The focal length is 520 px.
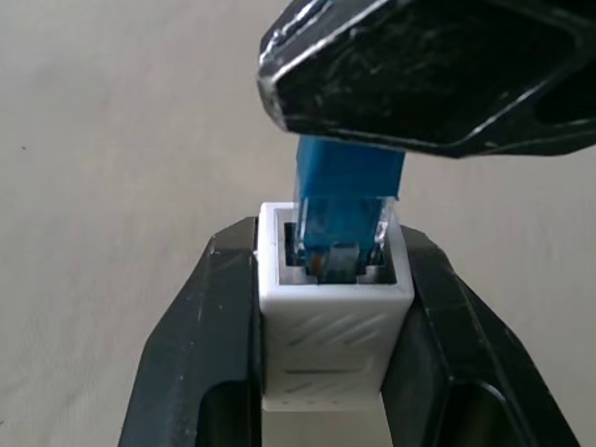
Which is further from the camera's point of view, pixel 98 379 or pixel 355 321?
pixel 98 379

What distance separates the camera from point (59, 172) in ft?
0.343

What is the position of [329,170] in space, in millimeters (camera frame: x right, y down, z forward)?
(4, -6, 63)

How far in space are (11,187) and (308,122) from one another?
0.246ft

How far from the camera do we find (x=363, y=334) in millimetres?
74

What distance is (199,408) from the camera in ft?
0.188

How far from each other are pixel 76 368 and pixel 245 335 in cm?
4.9

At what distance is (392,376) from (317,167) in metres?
0.034

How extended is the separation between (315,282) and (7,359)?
61 millimetres

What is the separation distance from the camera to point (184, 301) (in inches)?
2.72

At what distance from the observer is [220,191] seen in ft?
0.369

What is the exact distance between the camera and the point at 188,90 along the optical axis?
0.389 feet

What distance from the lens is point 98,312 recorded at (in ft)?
0.324

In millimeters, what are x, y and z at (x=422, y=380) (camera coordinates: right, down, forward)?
(16, 20, 66)

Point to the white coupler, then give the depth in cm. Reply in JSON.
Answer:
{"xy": [332, 313], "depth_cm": 7.1}

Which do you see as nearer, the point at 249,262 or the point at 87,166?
the point at 249,262

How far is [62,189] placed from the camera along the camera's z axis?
0.341ft

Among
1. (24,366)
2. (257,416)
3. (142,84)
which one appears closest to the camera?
(257,416)
